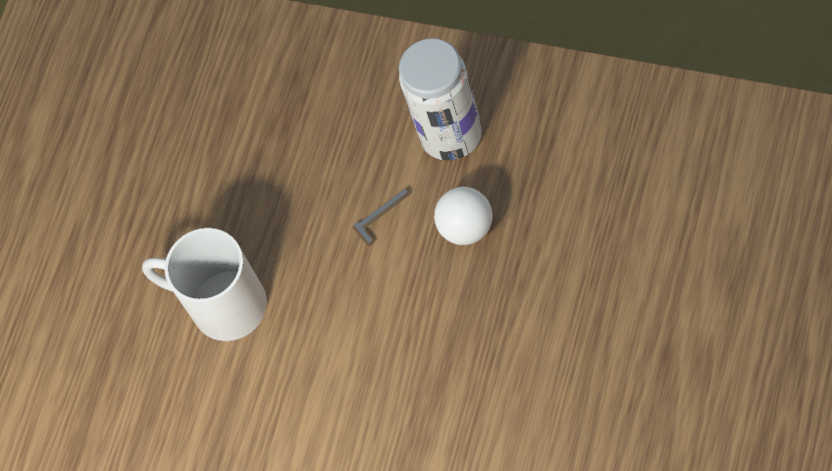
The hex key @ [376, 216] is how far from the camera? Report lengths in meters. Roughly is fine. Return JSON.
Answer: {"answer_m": 2.1}
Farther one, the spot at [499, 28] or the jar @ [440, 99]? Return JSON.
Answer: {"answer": "spot at [499, 28]"}
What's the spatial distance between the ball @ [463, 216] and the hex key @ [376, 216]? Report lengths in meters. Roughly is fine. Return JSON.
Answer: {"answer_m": 0.1}
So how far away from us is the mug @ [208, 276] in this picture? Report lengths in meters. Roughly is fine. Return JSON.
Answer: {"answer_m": 2.1}
